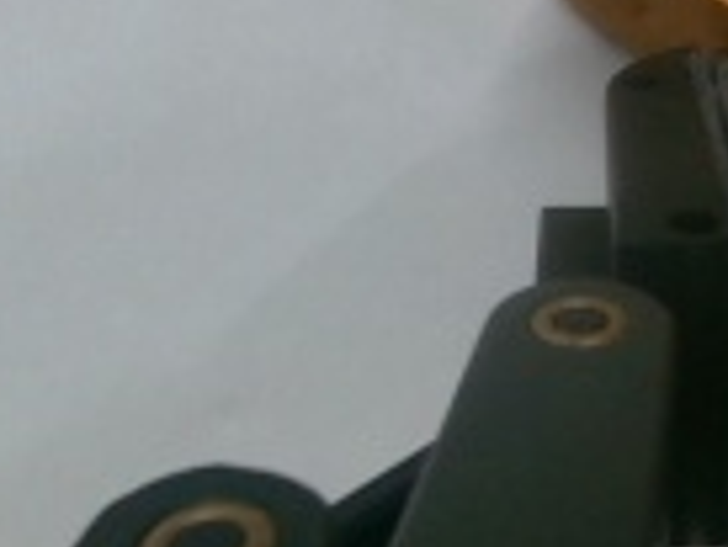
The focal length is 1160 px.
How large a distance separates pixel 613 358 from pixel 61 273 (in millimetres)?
64

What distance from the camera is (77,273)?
116mm

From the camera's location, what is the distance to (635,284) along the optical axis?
7.8 centimetres

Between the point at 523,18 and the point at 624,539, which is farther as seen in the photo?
the point at 523,18

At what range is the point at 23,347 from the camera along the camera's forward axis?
0.377ft

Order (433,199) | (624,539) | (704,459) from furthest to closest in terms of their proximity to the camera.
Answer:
(433,199) > (704,459) > (624,539)

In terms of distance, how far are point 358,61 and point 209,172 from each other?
0.018 metres

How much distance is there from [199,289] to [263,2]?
0.031m

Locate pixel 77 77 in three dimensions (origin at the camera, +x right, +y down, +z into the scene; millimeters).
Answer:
(-28, -20, 122)

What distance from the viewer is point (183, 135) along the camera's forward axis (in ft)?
0.390

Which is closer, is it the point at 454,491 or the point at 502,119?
the point at 454,491

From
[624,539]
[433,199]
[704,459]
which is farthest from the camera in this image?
[433,199]

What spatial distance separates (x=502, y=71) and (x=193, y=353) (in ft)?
0.131

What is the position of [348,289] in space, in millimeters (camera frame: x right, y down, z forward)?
(-1, 1, 112)

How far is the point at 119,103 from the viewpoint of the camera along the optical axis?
12.1 cm

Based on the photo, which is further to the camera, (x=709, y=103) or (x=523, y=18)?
(x=523, y=18)

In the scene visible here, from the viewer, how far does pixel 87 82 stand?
12.2 centimetres

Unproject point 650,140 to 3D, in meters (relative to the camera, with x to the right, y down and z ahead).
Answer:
(0.022, -0.010, 0.087)

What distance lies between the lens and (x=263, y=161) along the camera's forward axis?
0.384ft

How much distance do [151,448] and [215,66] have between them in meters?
0.038

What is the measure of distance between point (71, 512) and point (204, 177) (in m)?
0.032

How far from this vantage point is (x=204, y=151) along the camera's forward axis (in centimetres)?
11.8

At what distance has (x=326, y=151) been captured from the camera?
0.117m
